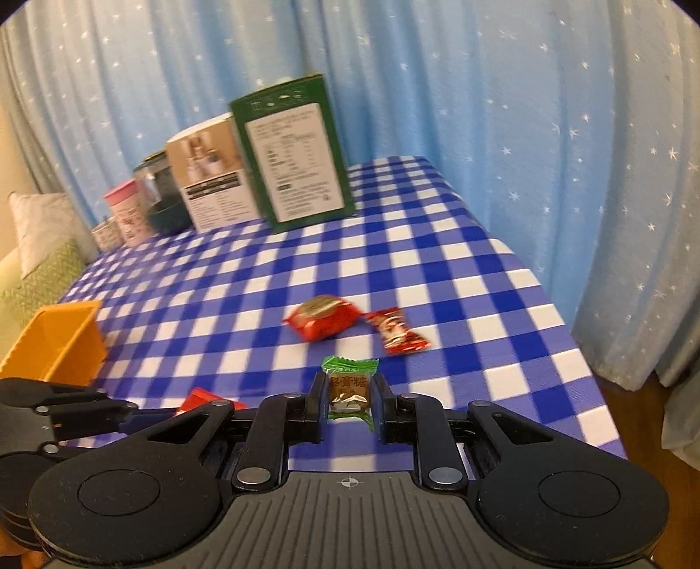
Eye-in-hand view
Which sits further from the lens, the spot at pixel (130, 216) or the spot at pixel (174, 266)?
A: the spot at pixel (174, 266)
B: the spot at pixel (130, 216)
B: the spot at pixel (130, 216)
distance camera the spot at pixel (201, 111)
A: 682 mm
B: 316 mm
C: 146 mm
A: 682 mm
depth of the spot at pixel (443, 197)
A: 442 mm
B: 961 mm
A: 442 mm
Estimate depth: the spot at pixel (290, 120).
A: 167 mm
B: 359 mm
B: 359 mm
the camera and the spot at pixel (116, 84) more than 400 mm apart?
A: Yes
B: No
A: Yes
